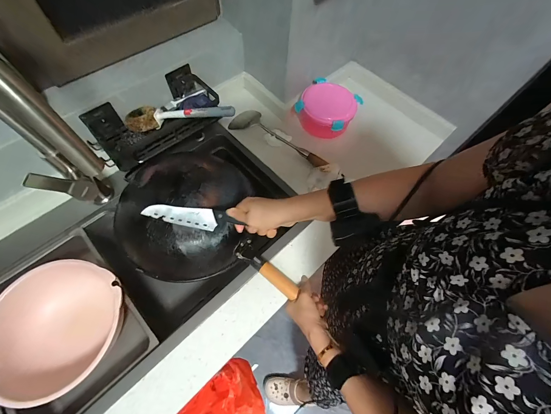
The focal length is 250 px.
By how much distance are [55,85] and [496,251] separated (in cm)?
82.0

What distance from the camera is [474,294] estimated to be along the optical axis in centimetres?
20.3

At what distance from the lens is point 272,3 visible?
58.0 centimetres

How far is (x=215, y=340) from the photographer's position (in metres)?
0.502

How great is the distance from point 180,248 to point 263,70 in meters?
0.581

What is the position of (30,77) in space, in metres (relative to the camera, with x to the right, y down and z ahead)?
(-0.519, -0.273, 0.528)

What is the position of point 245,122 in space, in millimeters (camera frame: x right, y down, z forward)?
(-88, -250, 738)

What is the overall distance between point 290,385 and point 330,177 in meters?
0.938

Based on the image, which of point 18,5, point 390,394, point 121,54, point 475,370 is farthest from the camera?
point 121,54

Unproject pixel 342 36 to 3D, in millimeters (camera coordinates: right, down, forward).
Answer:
(174, -440, 645)

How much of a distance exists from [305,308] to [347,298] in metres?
0.087

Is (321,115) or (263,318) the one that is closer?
(263,318)

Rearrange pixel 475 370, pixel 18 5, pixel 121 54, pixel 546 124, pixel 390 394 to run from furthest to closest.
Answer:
pixel 121 54, pixel 18 5, pixel 390 394, pixel 546 124, pixel 475 370

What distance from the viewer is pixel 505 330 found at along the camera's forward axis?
0.579 feet

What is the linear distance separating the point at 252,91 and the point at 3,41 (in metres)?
0.532

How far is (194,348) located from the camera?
489mm

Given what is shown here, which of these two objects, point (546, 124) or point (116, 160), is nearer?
point (546, 124)

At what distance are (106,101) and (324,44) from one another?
0.559 metres

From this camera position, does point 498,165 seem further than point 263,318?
No

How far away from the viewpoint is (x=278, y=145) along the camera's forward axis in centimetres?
70.5

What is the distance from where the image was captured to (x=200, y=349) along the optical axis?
491mm

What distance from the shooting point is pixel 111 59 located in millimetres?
600

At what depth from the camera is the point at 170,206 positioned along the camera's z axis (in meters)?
0.475
